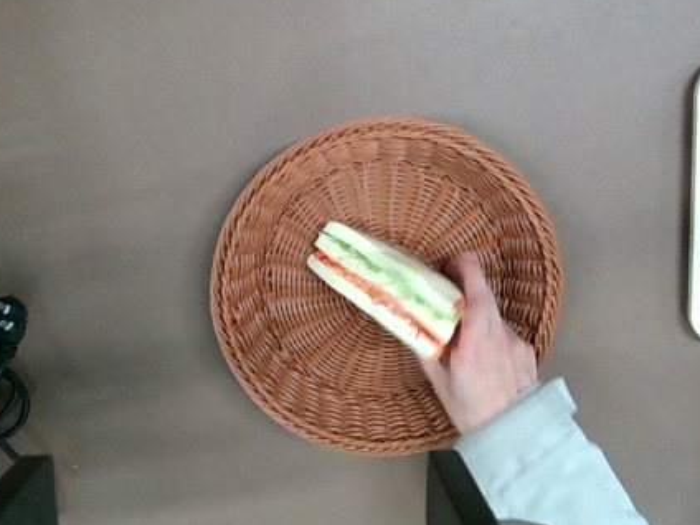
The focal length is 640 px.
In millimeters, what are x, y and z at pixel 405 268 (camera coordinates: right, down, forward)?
(44, 4, 523)

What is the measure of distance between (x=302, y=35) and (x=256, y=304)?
23.5 cm

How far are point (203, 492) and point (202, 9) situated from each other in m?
0.453

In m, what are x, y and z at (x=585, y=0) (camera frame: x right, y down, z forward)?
(0.198, -0.221, 0.541)

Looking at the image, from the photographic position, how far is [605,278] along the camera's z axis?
0.605 metres

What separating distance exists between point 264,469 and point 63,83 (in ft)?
1.322

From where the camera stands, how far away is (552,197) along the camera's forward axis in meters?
0.582

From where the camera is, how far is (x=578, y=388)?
63.1cm

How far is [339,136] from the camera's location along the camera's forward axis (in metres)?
0.507

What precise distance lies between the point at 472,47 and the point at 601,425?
38.5 cm

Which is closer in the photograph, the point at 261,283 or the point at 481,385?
the point at 481,385

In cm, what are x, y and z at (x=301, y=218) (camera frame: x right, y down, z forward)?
(-4.3, -3.8, 55.9)

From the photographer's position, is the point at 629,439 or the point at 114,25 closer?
the point at 114,25

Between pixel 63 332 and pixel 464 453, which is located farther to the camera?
pixel 63 332

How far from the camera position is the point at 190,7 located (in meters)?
0.520

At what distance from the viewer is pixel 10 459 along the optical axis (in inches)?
23.88

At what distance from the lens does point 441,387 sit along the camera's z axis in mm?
514

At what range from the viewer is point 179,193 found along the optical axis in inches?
21.96

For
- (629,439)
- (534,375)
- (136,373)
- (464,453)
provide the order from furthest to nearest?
(629,439) > (136,373) > (534,375) > (464,453)

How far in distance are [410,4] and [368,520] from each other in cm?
49.3

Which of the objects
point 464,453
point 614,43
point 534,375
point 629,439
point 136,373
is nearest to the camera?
point 464,453

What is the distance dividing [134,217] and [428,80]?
0.284 m

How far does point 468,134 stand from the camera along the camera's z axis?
1.685ft
